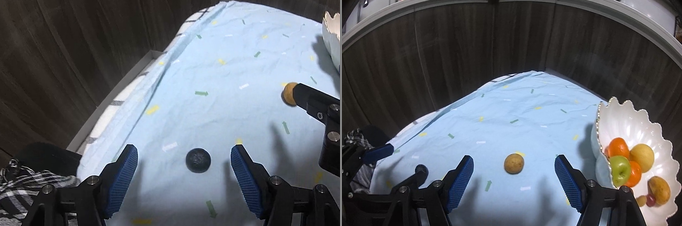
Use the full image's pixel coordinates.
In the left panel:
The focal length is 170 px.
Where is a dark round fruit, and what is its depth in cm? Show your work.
Location: (198, 160)
Edge pixels: (198, 147), (198, 173)
Apparent span = 173 - 147 = 26 px
True span ~ 2.2 cm
Depth = focal length * true span / apparent span = 170 * 2.2 / 26 = 14.4 cm
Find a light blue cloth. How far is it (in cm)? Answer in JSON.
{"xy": [241, 71], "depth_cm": 20.8}
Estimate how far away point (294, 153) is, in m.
0.139
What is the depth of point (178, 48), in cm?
23.1
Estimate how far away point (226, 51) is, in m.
0.233
